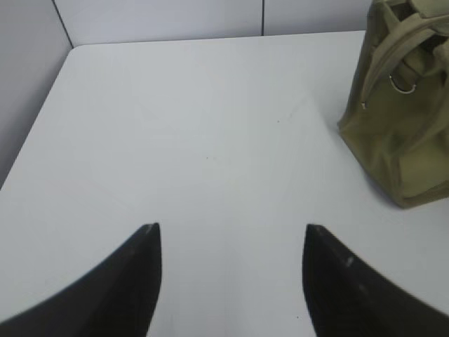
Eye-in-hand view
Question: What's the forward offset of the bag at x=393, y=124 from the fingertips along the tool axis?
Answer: 28.6 centimeters

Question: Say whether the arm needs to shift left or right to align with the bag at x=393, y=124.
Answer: right

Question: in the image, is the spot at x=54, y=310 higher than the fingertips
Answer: no

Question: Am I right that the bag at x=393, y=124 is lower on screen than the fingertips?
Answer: no

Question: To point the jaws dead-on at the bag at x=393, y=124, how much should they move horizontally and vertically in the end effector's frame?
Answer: right: 18.9 centimeters, down: 3.2 centimeters

